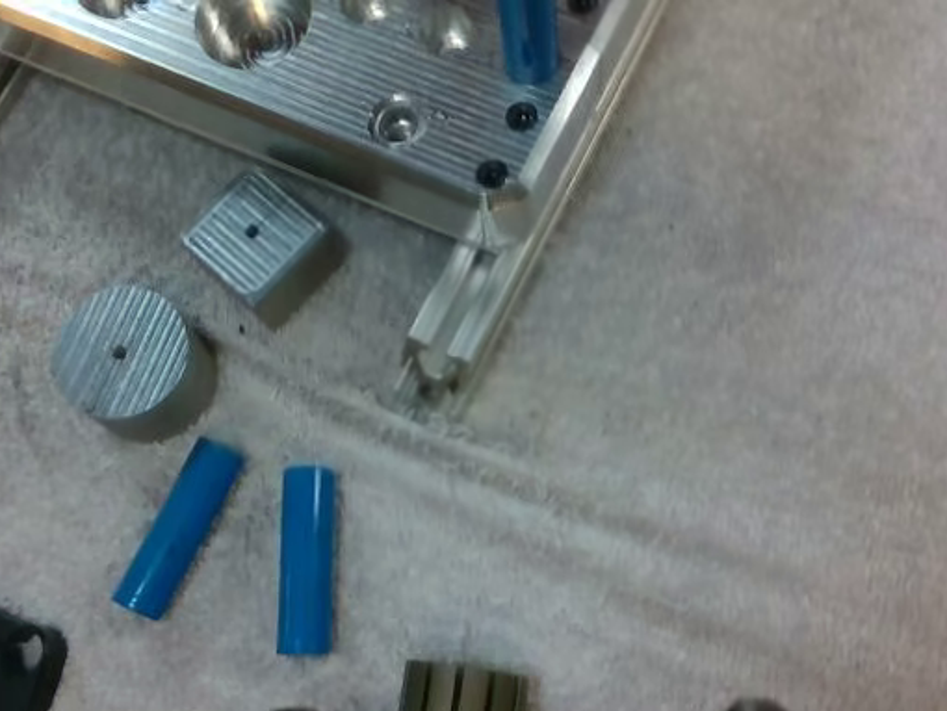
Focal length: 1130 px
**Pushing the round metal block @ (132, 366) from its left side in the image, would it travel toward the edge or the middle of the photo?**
The middle

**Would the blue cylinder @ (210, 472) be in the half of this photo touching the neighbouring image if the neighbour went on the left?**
Yes

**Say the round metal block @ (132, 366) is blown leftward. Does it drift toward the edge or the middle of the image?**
The edge

